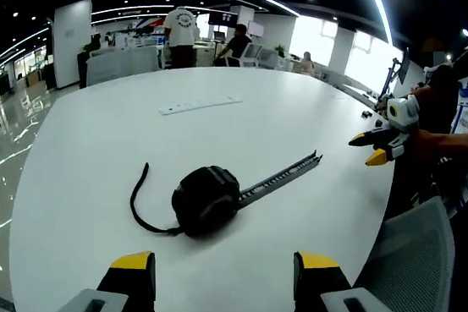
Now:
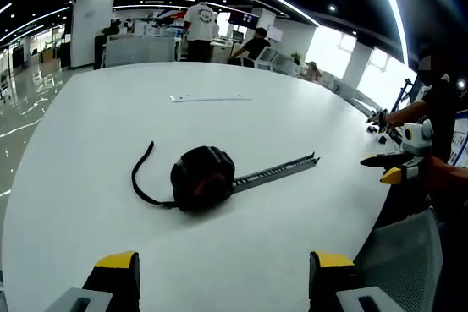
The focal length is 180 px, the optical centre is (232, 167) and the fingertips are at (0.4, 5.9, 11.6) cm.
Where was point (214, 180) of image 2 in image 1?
[219, 203]
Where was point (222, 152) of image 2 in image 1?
[223, 170]
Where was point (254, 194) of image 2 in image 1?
[261, 205]
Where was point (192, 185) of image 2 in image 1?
[196, 210]
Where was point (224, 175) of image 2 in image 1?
[229, 195]
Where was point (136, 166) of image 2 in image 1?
[133, 192]
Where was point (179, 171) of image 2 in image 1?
[181, 197]
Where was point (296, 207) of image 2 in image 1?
[306, 213]
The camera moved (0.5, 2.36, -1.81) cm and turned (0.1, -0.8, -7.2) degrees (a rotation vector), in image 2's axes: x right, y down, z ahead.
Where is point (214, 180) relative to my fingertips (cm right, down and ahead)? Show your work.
Match in image 1: (219, 203)
Lens distortion: small
Corrected for the turn = (219, 203) rotated by (-0.1, 0.8, 7.2) degrees = (217, 202)
Disparity in y = 202 - 180 = 22 px
Pixels from centre = 202 - 167 = 35 px
Depth = (focal length * move down - pixels from centre * move ahead) / disparity = (180 * 2.36 - 35 * (-1.81)) / 22 = (424.8 - (-63.35)) / 22 = 488.15 / 22 = 22.2 cm
Right of the camera = (x - centre x) * depth / focal length = (214 - 232) * 22.2 / 180 = -2.2 cm
Down from the camera = (y - centre y) * depth / focal length = (180 - 167) * 22.2 / 180 = 1.6 cm
From the fingertips = (right, down, depth) - fingertips = (-2.2, 1.6, 22.2) - (0.4, 5.9, 11.6) = (-2.6, -4.3, 10.6) cm
Between the fingers? no
